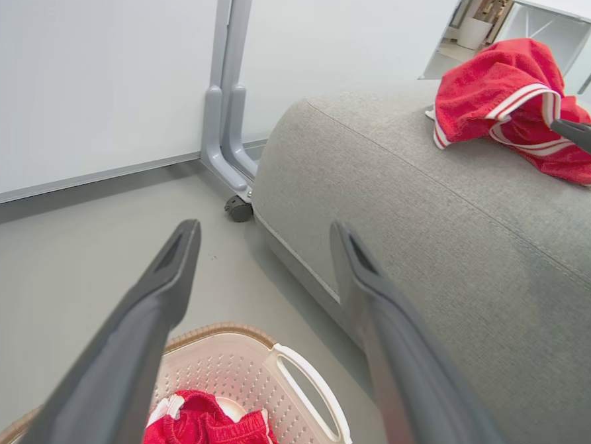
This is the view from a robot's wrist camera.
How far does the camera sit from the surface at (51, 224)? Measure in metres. 0.567 m.
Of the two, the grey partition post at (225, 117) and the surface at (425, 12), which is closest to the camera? The grey partition post at (225, 117).
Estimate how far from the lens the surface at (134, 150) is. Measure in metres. 0.630 m.
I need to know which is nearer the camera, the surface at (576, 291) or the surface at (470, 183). The surface at (576, 291).
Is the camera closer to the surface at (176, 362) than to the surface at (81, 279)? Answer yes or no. Yes.
